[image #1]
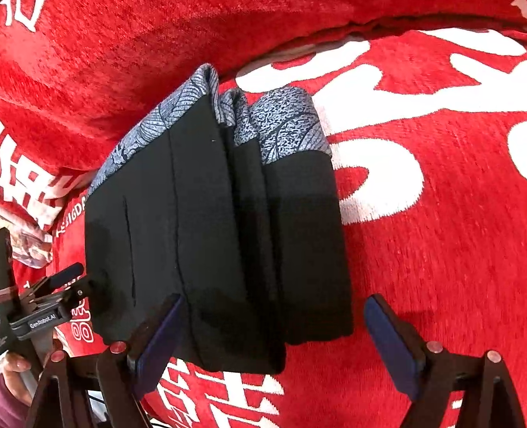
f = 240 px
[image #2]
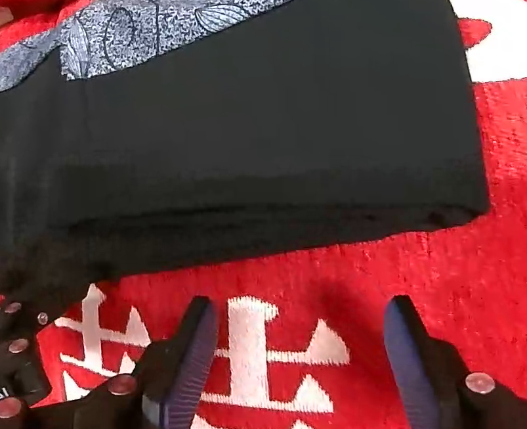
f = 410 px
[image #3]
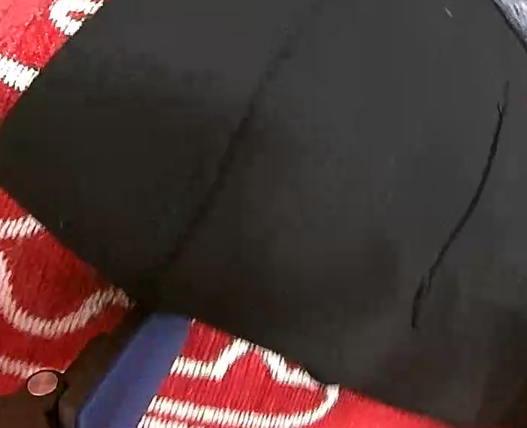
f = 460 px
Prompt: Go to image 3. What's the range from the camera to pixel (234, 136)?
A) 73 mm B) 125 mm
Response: B

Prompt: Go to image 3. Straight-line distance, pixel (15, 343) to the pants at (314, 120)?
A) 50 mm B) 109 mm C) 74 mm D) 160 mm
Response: B

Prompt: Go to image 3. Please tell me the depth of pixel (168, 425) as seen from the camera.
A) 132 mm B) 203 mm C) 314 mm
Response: A

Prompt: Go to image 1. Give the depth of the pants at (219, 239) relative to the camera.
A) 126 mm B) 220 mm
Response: A

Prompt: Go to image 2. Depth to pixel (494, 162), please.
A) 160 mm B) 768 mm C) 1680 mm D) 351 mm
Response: A

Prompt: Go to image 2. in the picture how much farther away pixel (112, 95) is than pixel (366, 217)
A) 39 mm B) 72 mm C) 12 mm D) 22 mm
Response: A

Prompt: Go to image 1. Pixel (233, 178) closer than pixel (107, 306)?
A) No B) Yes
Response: B

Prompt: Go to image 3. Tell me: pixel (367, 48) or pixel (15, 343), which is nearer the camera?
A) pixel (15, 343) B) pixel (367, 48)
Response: A

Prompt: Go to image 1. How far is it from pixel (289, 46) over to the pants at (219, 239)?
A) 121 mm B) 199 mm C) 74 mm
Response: B

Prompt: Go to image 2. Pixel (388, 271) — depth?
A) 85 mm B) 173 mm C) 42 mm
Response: B

